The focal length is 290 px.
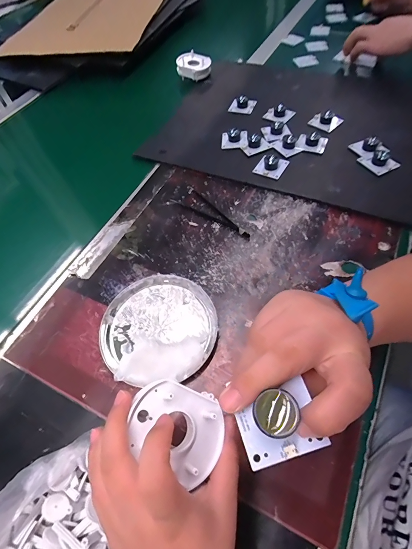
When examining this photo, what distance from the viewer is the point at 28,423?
0.295 meters

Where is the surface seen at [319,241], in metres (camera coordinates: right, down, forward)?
(0.148, -0.042, 0.382)

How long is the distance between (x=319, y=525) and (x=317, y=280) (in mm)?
231

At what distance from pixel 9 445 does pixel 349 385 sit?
321mm

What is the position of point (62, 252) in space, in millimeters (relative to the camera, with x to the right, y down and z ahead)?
(-530, -81, 1079)

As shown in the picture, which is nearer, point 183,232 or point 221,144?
point 183,232

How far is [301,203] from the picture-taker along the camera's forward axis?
0.417 meters

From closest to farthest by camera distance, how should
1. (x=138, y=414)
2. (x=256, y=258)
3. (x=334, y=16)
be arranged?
(x=138, y=414) → (x=256, y=258) → (x=334, y=16)

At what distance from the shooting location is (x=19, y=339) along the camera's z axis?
0.345 meters

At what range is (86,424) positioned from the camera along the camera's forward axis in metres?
0.287

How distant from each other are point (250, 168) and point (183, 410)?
0.373 metres

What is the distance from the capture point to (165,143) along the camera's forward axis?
53.8 cm

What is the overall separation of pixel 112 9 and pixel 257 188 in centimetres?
85.9

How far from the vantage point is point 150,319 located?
342 mm

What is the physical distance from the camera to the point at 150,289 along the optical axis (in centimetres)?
36.3

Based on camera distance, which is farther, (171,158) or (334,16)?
(334,16)

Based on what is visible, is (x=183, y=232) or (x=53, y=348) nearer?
(x=53, y=348)

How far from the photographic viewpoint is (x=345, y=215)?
0.395 meters

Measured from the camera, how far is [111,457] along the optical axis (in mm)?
173

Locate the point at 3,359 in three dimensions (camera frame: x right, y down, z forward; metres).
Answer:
(-0.228, 0.095, 0.330)

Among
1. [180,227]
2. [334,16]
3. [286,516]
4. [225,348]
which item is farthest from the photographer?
[334,16]

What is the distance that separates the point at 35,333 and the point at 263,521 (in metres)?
0.301

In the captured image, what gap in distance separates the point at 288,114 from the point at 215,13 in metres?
0.856
